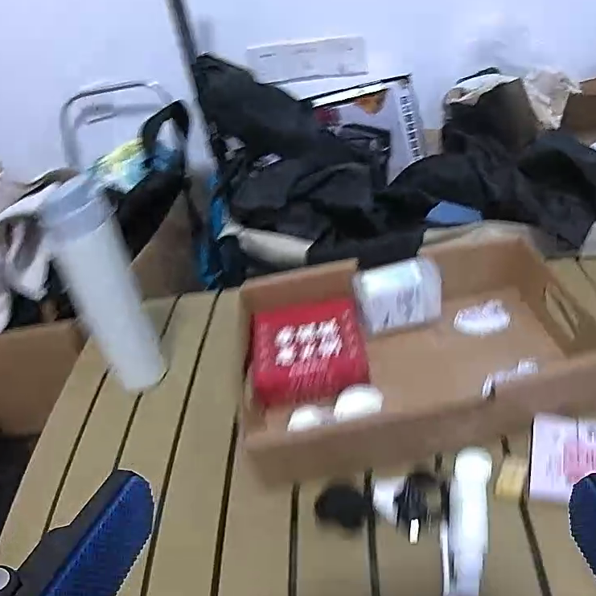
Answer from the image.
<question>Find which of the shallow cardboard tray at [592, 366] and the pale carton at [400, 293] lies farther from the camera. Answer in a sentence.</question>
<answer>The pale carton is further away.</answer>
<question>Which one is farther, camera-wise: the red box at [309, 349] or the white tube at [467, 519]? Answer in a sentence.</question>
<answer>It would be the red box.</answer>
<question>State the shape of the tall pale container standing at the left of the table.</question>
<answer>It is a tall, narrow cylinder.</answer>
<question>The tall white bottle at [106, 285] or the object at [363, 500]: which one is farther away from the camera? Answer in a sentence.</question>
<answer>The tall white bottle lies farther out.</answer>
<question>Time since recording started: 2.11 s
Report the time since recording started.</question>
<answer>2.11 s</answer>
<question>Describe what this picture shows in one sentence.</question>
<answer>A blurry view of a slatted table holding an open cardboard box with a red package and other small items inside, a tall pale bottle-like container to the left, and a pile of dark bags and fabric against a pale wall behind.</answer>
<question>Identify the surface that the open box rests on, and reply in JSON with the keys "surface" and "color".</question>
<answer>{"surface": "slatted table", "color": "tan"}</answer>
